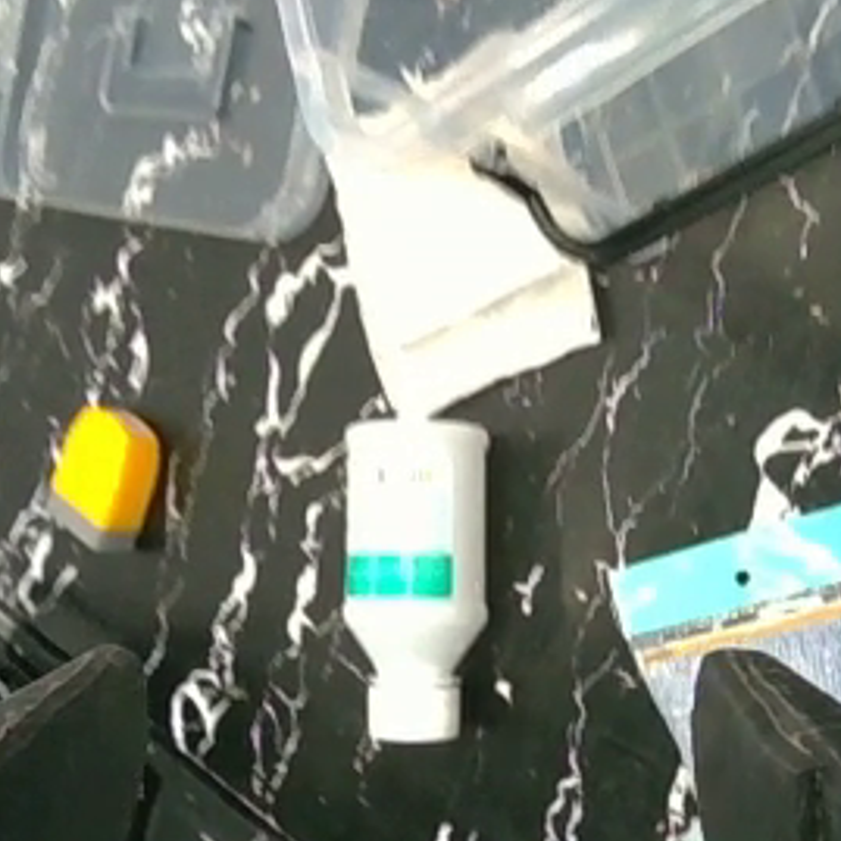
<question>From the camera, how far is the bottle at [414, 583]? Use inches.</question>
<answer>14.8 in.</answer>
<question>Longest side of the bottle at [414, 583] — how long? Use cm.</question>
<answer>10.0 cm.</answer>
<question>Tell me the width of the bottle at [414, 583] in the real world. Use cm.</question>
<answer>4.3 cm.</answer>
